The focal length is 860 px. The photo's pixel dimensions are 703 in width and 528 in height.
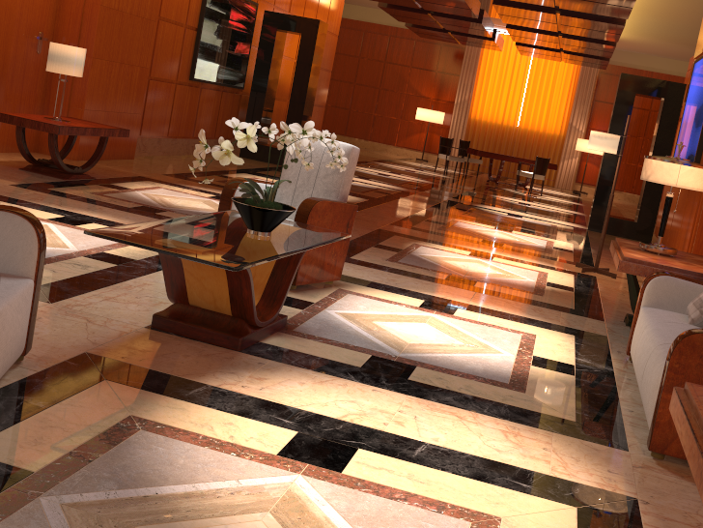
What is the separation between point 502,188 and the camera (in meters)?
19.6

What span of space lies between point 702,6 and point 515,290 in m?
10.6

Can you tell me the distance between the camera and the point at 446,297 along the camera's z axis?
6187 mm

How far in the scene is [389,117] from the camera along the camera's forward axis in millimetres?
25535

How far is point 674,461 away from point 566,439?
1.54 feet

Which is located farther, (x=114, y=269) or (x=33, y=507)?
(x=114, y=269)

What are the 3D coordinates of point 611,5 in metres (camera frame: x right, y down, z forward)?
(3.65, -3.62, 11.63)

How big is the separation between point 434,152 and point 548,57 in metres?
5.53

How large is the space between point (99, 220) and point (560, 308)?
11.8 ft

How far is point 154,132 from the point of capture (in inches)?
467

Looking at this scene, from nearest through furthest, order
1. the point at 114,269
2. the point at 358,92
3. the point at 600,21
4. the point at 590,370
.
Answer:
the point at 590,370
the point at 114,269
the point at 600,21
the point at 358,92

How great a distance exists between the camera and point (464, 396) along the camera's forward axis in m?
4.03

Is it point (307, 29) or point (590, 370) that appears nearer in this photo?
point (590, 370)

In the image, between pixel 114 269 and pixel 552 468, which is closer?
pixel 552 468

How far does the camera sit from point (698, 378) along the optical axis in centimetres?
352

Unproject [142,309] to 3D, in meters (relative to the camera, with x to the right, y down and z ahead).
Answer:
(-1.07, 0.23, 4.47)

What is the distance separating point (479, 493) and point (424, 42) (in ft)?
76.2

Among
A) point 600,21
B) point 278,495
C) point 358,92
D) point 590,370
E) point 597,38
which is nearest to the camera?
point 278,495

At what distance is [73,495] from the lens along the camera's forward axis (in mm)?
2521

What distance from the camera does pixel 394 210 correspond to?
36.2 feet

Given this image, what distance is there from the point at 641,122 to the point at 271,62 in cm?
1346

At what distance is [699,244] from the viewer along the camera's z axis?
27.4 ft

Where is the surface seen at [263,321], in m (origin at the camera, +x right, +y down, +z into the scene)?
(-0.44, 0.28, 4.30)
